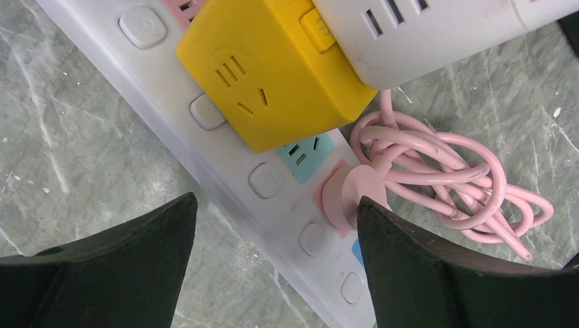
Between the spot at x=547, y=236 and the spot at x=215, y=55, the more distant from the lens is the spot at x=547, y=236.
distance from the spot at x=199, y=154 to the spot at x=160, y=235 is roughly 0.036 meters
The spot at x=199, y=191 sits 0.194 meters from the camera.
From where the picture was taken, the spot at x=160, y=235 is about 0.106 meters away.
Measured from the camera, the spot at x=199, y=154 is 0.123 meters away.
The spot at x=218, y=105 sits 0.123 meters from the camera.
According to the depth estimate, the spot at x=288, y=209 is 0.146 meters from the camera.
